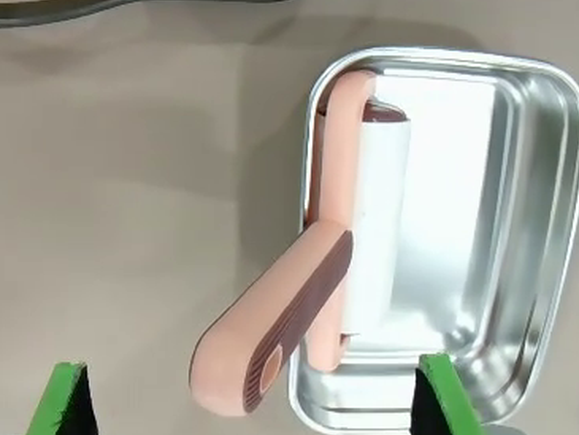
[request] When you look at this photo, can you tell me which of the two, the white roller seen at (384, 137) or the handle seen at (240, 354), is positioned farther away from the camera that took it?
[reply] the white roller
